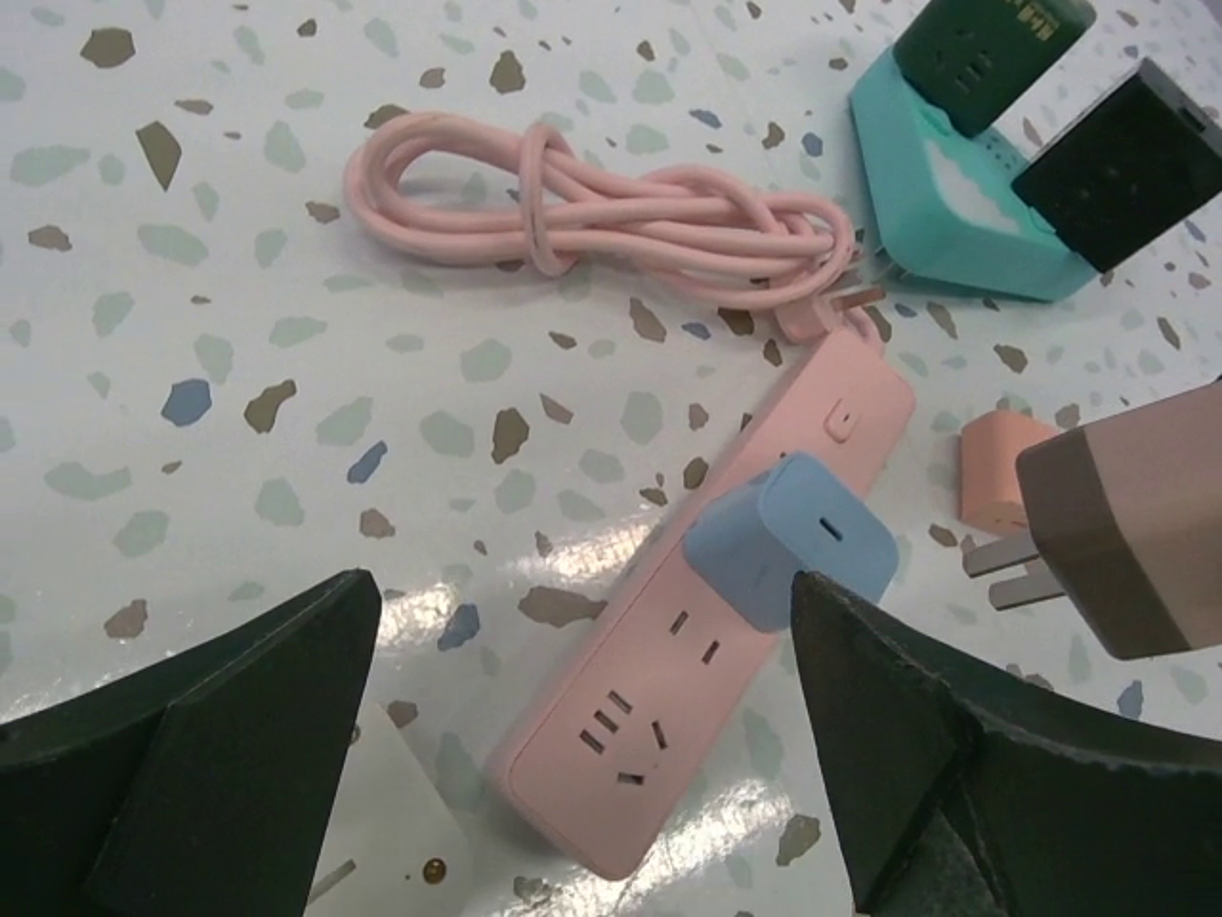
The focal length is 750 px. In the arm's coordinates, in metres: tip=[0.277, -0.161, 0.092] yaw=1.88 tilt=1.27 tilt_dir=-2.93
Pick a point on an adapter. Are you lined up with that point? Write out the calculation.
Adapter: pixel (1135, 163)
Spot straight below the gripper: (505, 655)
Error right in the picture ≈ 0.233 m
Error up in the picture ≈ 0.196 m
Picture right, in the arm's axes = (cos(yaw), sin(yaw)) = (cos(1.88), sin(1.88)) = (-0.304, 0.953)
Picture up, in the arm's axes = (-sin(yaw), cos(yaw)) = (-0.953, -0.304)
Move = error right × picture right + error up × picture up = 0.233 × (-0.304, 0.953) + 0.196 × (-0.953, -0.304) = (-0.258, 0.162) m
Goal = tip + move = (0.277, -0.161) + (-0.258, 0.162) = (0.019, 0.001) m
Distance to move = √((-0.258)² + 0.162²) = 0.305 m
Lined up (within 0.02 m)? 0.305 ≥ 0.02, so no
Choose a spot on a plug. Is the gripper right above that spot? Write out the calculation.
Plug: pixel (791, 520)
Spot straight below the gripper: (505, 655)
Error right in the picture ≈ 0.057 m
Error up in the picture ≈ 0.025 m
Picture right, in the arm's axes = (cos(yaw), sin(yaw)) = (cos(1.88), sin(1.88)) = (-0.304, 0.953)
Picture up, in the arm's axes = (-sin(yaw), cos(yaw)) = (-0.953, -0.304)
Move = error right × picture right + error up × picture up = 0.057 × (-0.304, 0.953) + 0.025 × (-0.953, -0.304) = (-0.041, 0.047) m
Goal = tip + move = (0.277, -0.161) + (-0.041, 0.047) = (0.236, -0.114) m
Distance to move = √((-0.041)² + 0.047²) = 0.062 m
Lined up (within 0.02 m)? 0.062 ≥ 0.02, so no
